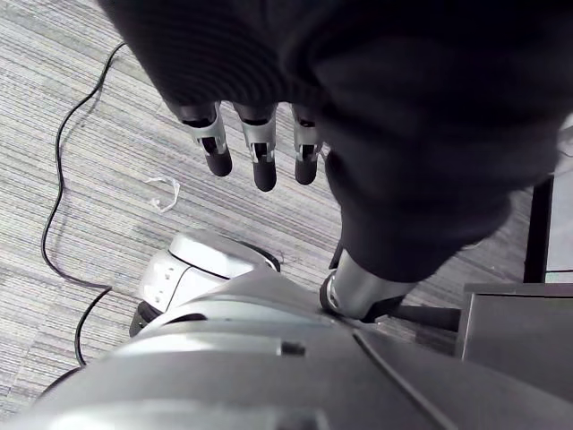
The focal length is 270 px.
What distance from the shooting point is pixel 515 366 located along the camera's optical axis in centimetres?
28.7

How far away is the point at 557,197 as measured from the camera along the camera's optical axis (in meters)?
0.71

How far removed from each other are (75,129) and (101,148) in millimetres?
54

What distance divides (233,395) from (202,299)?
1.86 inches

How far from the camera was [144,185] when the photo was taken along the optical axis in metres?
0.49

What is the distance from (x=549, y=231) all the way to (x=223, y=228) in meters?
0.83

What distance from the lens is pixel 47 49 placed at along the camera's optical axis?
481mm

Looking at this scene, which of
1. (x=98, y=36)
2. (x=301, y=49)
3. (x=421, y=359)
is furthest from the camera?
(x=98, y=36)

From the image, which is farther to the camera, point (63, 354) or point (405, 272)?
point (63, 354)

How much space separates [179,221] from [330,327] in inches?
19.05

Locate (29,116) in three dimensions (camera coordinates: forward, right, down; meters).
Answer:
(0.457, -0.466, -0.189)

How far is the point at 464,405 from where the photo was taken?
6.3 cm

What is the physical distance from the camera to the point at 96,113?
49.1 cm

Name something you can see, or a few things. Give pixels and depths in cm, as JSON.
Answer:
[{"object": "floor", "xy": [81, 107], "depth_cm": 48.5}]

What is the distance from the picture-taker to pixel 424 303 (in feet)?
2.00

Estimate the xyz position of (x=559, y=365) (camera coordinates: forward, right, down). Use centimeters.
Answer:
(25.3, 25.5, 13.6)

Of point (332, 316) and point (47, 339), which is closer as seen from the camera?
point (332, 316)

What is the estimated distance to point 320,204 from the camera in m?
0.58
